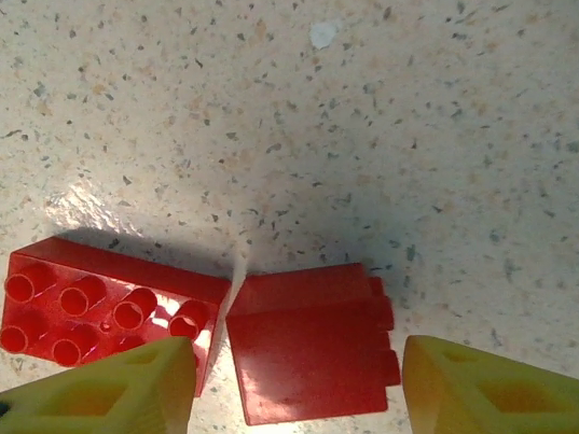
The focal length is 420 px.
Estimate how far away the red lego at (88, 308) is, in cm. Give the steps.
Real size ≈ 6.1 cm
Endpoints: (6, 288), (211, 338)
Size in the image = √((211 − 6)² + (338 − 288)²) = 211 px
Distance from the camera = focal length × real size / size in the image = 420 × 6.1 / 211 = 12.1 cm
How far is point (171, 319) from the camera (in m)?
0.12
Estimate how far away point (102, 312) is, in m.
0.12
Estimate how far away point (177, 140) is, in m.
0.13
